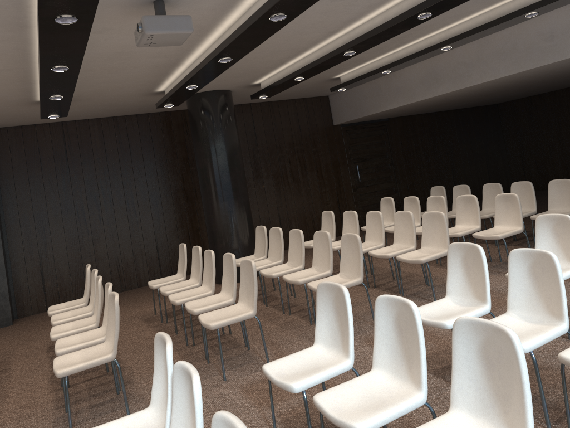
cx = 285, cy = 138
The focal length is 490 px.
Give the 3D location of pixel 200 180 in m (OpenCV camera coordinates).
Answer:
(-1.41, 0.70, 8.14)

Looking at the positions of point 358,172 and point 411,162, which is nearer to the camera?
point 358,172

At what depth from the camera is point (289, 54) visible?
21.1 feet

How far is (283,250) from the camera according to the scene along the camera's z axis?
6591 mm

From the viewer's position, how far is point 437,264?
6.85 meters

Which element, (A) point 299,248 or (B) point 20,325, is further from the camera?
(B) point 20,325

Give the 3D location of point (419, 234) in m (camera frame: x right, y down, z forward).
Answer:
(1.95, 1.38, 7.05)

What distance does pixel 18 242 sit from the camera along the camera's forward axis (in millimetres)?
8079

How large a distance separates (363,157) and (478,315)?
316 inches

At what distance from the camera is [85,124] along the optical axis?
877 centimetres

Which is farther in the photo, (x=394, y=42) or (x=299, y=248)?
(x=394, y=42)

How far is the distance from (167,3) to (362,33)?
2.45 metres

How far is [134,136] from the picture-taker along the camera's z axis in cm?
913

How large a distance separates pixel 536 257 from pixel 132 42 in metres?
3.90

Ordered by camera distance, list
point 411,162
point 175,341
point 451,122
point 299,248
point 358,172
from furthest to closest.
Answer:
point 451,122 > point 411,162 > point 358,172 > point 299,248 > point 175,341

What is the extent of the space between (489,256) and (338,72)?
12.3ft

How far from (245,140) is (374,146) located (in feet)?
10.9

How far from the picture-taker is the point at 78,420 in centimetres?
387

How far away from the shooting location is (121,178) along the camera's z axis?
8.93 meters

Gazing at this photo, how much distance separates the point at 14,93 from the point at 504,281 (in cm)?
625

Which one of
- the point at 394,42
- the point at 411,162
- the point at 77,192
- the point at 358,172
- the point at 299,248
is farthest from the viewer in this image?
the point at 411,162

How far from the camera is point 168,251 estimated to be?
9159 millimetres

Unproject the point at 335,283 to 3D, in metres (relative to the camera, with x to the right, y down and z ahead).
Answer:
(0.33, 0.95, 3.20)
